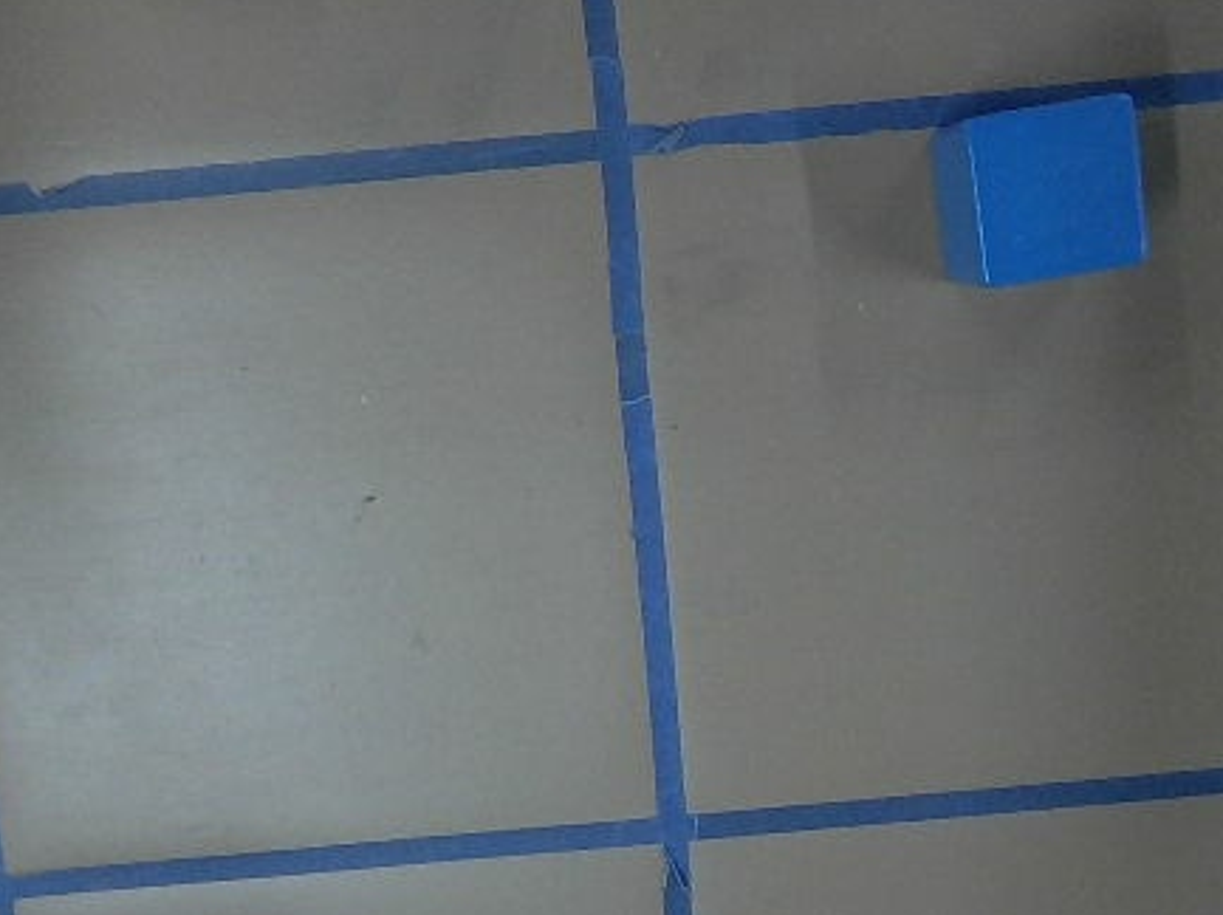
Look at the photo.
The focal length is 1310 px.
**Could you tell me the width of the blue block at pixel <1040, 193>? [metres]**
I'd put it at 0.059 metres.

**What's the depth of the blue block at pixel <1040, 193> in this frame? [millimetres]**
The camera is 383 millimetres from the blue block at pixel <1040, 193>.

